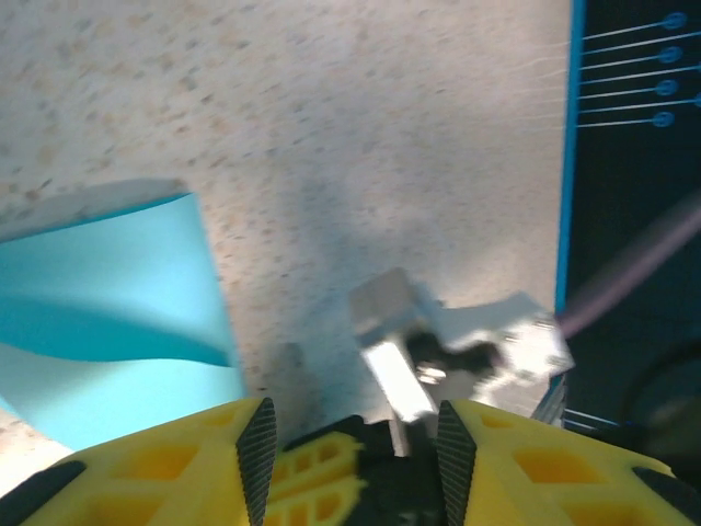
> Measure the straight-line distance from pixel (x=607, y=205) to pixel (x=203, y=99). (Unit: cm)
Looks like 58.6 centimetres.
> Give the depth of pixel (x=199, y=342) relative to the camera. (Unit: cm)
Approximately 15.3 centimetres.
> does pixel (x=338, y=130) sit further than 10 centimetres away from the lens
yes
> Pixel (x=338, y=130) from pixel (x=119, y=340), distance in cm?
Looks like 12.7 centimetres.
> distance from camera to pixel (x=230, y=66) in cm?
15.1 centimetres, roughly.
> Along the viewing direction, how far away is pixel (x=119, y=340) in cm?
It's 13.1 centimetres away.
